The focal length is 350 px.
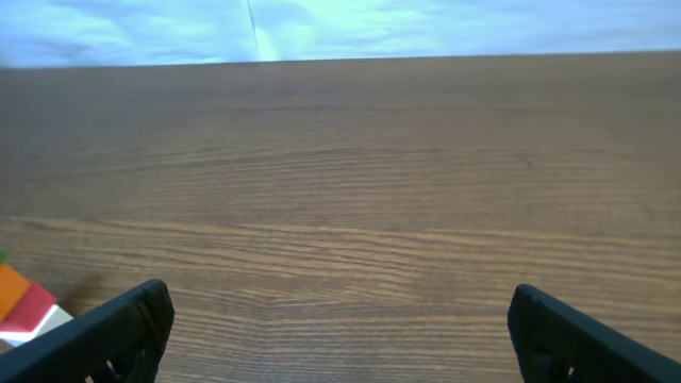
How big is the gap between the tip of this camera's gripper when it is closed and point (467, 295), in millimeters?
192

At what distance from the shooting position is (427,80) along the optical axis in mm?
513

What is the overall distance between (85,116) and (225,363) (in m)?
0.47

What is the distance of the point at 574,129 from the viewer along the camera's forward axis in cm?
40.1

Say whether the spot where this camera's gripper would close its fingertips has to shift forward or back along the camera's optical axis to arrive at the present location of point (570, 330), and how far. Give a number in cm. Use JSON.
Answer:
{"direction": "back", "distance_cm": 2.3}

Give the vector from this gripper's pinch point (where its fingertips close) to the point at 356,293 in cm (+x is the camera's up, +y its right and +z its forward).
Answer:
(-4.6, 1.2, 16.9)

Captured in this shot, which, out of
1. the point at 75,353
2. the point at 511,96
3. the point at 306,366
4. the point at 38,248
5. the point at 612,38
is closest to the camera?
the point at 75,353

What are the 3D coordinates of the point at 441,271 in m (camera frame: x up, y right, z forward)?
(-0.060, 0.079, 0.275)

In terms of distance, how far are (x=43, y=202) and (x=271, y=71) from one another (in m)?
0.36

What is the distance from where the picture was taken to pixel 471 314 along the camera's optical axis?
0.25 m

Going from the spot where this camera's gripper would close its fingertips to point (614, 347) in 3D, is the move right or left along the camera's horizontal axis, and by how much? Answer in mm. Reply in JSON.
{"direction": "right", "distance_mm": 51}

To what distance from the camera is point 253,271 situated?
0.29 m

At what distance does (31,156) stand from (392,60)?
527mm

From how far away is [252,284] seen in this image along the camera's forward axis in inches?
10.96

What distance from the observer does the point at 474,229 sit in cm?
30.4

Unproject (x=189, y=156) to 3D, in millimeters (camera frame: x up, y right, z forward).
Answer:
(46, -181, 415)

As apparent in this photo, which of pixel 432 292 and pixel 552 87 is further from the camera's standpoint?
pixel 552 87

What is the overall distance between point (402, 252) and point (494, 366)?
0.343 ft

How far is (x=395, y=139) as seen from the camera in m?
0.41

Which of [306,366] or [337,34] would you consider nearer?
[306,366]

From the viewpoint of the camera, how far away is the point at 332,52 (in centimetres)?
58.8

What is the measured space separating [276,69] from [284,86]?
0.222 feet

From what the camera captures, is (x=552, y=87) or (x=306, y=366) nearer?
(x=306, y=366)

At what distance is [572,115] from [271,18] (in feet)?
1.51

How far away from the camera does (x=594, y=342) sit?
6.8cm

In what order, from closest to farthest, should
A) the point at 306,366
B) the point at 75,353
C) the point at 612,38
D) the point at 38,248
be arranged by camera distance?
the point at 75,353, the point at 306,366, the point at 38,248, the point at 612,38

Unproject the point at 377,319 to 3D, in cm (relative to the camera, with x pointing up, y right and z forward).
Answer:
(-8.9, 2.6, 24.9)
